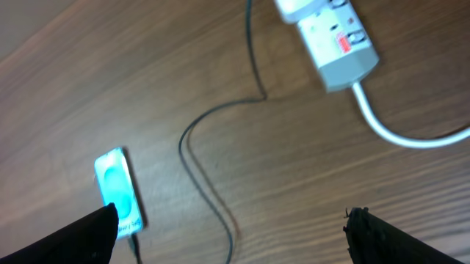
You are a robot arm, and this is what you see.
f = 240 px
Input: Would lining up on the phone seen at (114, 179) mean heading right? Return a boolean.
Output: False
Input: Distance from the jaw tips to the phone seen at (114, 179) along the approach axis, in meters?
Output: 0.265
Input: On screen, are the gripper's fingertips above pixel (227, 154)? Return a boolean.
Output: False
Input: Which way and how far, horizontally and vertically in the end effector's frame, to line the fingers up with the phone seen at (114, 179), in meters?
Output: 0.205 to the left; 0.174 down
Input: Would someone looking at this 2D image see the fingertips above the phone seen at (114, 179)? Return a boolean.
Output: False
